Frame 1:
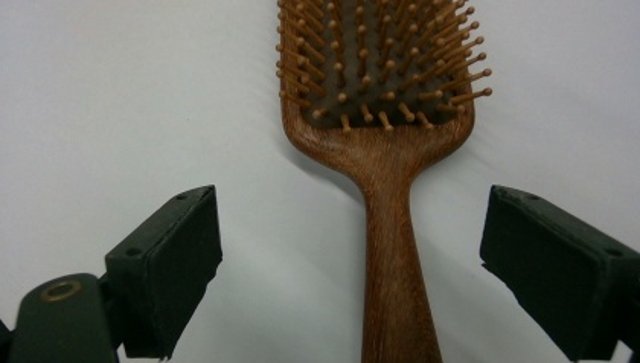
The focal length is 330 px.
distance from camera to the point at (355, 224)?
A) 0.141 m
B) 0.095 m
A
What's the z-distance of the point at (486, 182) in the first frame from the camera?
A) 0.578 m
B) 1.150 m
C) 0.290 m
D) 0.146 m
D
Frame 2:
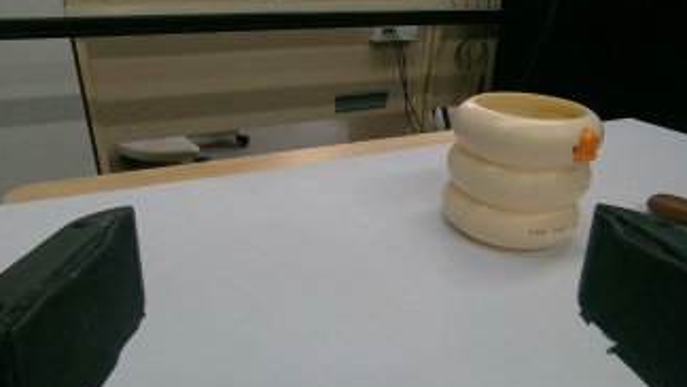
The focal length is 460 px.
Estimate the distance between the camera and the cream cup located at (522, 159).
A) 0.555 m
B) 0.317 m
B
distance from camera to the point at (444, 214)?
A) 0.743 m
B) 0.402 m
B
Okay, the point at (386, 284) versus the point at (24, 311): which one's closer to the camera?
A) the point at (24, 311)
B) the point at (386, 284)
A
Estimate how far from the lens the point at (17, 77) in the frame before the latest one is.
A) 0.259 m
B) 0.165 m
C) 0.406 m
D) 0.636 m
B
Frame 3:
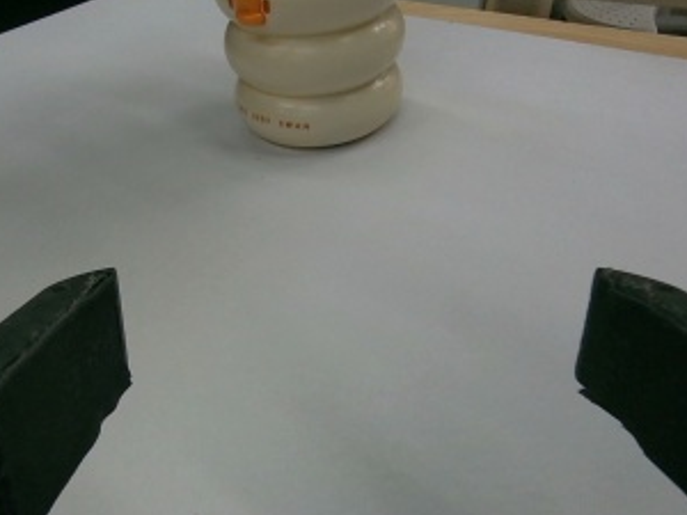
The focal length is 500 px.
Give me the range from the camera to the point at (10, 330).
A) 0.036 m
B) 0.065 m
B
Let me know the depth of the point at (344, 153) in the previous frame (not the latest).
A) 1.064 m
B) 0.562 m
B
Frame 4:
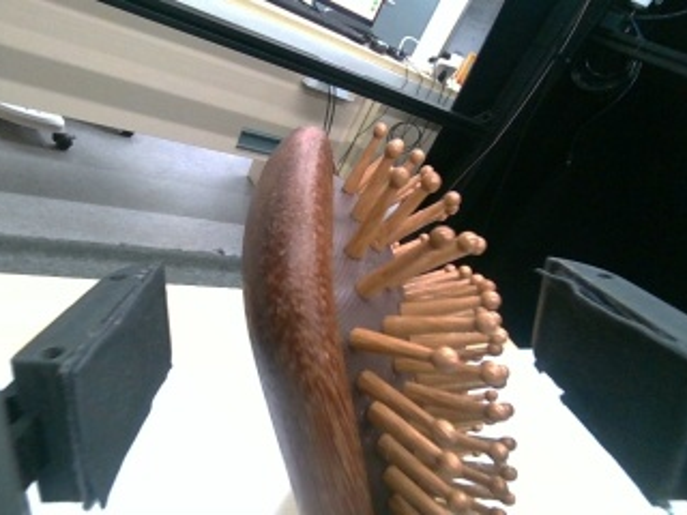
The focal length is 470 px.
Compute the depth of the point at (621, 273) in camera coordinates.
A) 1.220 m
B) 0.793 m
A
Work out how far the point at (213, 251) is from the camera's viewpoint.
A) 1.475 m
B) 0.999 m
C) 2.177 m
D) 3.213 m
A
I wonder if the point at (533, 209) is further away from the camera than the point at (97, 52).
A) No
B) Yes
B
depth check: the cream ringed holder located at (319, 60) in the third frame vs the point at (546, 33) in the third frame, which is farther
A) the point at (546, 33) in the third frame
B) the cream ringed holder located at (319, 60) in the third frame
A
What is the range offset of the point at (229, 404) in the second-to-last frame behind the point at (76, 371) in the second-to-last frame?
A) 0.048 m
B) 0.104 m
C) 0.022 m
B
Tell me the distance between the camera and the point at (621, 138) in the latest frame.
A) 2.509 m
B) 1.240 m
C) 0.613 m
B
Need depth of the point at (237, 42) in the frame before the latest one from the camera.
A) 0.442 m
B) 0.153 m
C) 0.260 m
C
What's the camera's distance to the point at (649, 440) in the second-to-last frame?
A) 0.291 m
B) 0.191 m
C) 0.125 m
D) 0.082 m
D
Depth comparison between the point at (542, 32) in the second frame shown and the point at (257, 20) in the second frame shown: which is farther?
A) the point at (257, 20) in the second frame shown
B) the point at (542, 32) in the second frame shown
B
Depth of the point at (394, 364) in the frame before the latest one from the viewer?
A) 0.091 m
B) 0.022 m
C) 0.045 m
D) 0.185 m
D
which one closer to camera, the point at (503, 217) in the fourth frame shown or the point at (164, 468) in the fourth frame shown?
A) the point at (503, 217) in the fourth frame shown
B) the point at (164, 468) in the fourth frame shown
B
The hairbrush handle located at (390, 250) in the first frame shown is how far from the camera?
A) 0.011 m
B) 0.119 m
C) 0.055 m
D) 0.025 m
B
